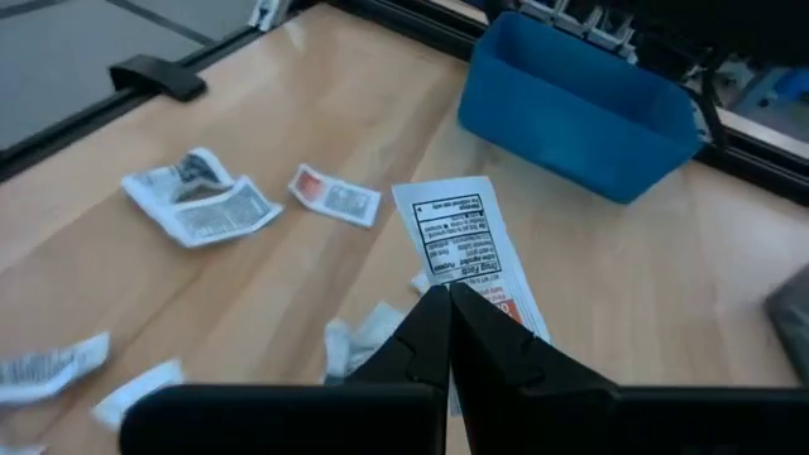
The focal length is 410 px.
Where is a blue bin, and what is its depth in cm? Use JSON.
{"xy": [584, 78], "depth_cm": 39.3}
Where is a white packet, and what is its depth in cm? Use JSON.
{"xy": [467, 254], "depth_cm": 12.1}
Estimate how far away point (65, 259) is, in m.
0.19
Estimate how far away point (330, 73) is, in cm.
35.6
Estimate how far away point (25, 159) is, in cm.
22.1
